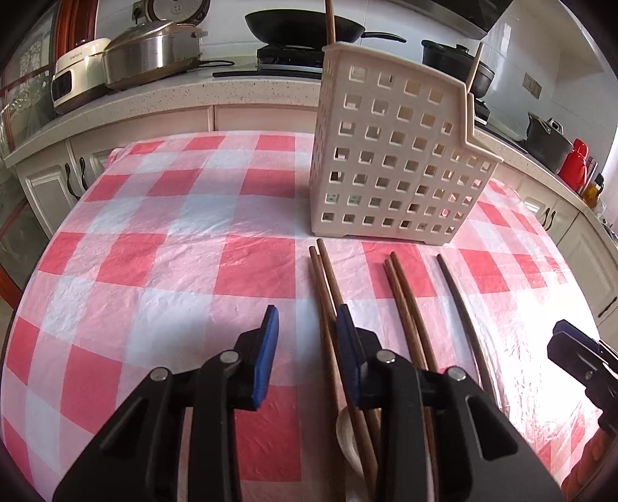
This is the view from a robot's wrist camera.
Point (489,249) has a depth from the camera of 0.226m.
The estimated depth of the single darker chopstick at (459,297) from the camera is 0.169m.
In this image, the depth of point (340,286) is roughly 0.169m.
